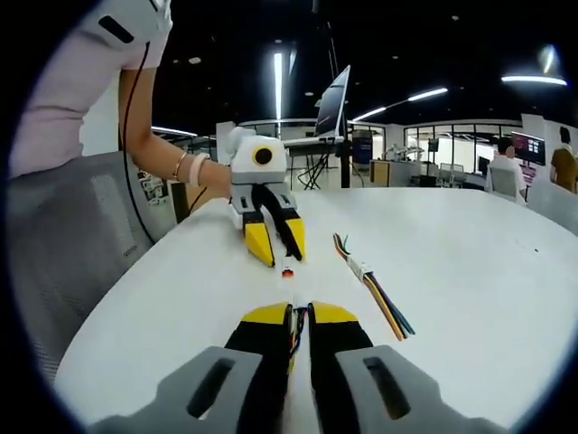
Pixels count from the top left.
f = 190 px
> Would you say the spot at pixel (x=391, y=199) or the spot at pixel (x=290, y=128) is farther from the camera?
the spot at pixel (x=290, y=128)
> Of the spot at pixel (x=440, y=177) and the spot at pixel (x=132, y=194), which has the smaller depth?
the spot at pixel (x=132, y=194)
> depth from camera for the spot at pixel (x=157, y=328)
(in mm)
94 millimeters
> Say which is more distant from the camera: the spot at pixel (x=155, y=201) or the spot at pixel (x=442, y=193).
the spot at pixel (x=155, y=201)
